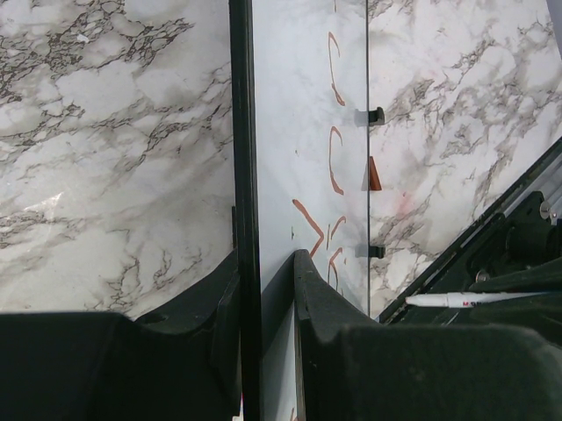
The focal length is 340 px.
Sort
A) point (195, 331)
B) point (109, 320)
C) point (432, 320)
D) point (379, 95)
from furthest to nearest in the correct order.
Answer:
point (432, 320)
point (379, 95)
point (195, 331)
point (109, 320)

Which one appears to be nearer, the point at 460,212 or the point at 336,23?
the point at 336,23

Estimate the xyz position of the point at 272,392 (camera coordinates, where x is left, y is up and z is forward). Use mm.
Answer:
(4, -62, 120)

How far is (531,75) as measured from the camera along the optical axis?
0.54 metres

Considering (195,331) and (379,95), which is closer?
(195,331)

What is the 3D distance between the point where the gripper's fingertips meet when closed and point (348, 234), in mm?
124

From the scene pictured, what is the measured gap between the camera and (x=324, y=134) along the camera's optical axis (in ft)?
0.63

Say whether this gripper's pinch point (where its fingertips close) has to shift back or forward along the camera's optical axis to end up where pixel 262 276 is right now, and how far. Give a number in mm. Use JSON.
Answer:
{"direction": "back", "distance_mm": 37}

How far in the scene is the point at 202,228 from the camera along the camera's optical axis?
319 millimetres

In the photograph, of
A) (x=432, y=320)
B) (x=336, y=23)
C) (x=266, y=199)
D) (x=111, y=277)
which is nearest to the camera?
(x=266, y=199)

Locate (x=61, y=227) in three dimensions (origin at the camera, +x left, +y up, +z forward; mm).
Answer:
(177, -10, 271)

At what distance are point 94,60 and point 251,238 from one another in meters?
0.26

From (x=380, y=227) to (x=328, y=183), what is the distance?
23.7cm

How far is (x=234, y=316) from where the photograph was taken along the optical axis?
0.10 meters

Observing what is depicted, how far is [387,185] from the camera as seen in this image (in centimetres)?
41.9

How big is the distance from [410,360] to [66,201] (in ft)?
1.00

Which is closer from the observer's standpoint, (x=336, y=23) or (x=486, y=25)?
(x=336, y=23)

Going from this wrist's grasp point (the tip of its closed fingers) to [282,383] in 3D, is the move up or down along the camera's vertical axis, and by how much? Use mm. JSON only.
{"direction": "down", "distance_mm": 46}

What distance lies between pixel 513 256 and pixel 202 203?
0.47 meters

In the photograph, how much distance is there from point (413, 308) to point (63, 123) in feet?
1.43

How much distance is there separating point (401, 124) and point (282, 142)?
0.34 meters

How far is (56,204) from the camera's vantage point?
26.9 centimetres

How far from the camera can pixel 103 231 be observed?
284 mm

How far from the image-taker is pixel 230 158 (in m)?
0.33

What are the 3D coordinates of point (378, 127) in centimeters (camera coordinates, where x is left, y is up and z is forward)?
(-11.4, 10.4, 40.8)

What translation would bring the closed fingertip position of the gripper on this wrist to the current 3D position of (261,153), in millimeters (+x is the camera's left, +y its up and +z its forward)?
(1, 38, -37)

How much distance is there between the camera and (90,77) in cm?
27.4
